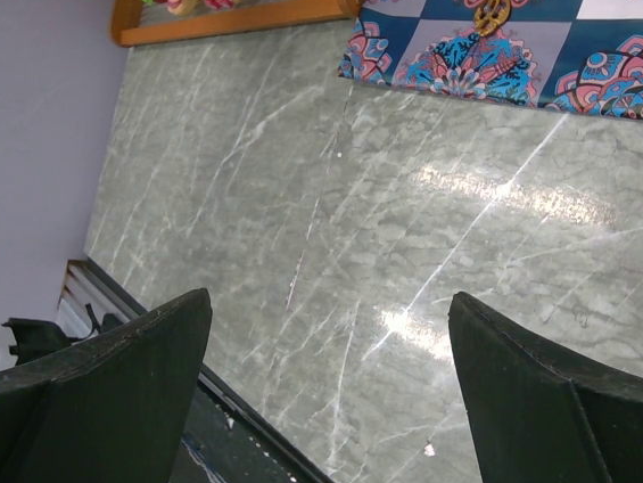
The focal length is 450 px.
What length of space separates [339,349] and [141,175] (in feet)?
1.410

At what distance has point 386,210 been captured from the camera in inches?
13.82

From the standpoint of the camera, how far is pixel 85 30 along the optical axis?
2.302 feet

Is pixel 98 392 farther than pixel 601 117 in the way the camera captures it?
No

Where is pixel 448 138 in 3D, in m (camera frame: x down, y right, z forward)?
(-0.074, 0.092, 0.319)

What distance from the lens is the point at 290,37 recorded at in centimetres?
45.4

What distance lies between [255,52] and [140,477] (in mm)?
469

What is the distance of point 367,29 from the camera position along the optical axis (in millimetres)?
369

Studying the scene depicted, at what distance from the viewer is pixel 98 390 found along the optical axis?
0.085 meters

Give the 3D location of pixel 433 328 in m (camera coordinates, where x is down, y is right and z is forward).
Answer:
(0.061, 0.079, 0.312)

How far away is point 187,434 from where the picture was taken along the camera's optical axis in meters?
0.497

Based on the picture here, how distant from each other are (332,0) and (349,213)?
0.603 ft

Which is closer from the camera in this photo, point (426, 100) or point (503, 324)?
point (503, 324)

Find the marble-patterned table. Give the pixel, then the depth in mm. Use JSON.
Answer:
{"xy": [425, 260], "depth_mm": 322}

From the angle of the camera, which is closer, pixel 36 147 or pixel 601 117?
pixel 601 117

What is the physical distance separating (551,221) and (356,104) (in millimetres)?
193

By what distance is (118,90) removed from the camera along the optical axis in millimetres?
755

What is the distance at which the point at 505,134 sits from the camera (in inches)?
11.46
